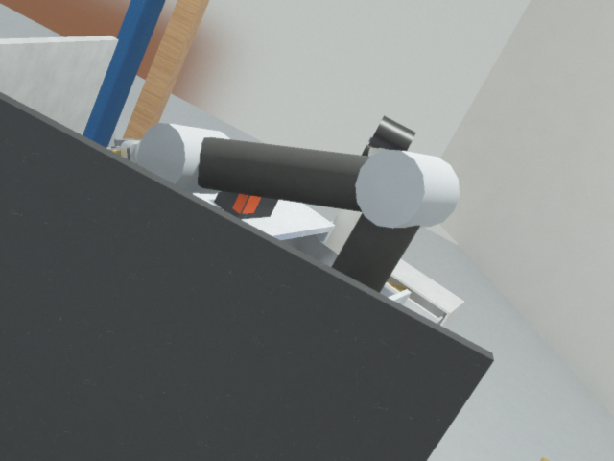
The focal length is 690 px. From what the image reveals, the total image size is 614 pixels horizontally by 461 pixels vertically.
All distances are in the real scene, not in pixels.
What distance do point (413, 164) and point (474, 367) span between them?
24.9 centimetres

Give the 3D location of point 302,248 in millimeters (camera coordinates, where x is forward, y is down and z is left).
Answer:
(1604, 41, 10)

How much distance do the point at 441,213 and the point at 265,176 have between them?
0.24 m

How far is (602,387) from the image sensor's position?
14.037 ft

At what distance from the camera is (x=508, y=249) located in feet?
17.80

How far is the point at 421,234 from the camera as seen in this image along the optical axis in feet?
18.88

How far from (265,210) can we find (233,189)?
0.45 meters

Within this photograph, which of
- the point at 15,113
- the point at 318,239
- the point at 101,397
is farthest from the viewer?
the point at 318,239

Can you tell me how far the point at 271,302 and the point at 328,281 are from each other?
0.07 m

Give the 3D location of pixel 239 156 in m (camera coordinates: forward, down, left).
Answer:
(0.945, -0.101, 0.092)

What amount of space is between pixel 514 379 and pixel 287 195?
11.028ft

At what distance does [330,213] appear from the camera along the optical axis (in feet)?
16.76

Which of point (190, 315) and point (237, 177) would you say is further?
point (237, 177)

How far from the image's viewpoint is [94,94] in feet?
5.73

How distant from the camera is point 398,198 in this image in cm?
84.9

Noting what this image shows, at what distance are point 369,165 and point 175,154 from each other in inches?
10.75

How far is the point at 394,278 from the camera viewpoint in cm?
247.5

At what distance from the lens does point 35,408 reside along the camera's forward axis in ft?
3.05

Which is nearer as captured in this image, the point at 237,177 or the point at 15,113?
the point at 15,113

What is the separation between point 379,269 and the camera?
90.2 cm

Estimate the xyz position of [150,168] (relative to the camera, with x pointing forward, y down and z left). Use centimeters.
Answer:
(98.1, -8.7, 22.2)

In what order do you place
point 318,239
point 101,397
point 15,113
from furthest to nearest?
point 318,239
point 101,397
point 15,113
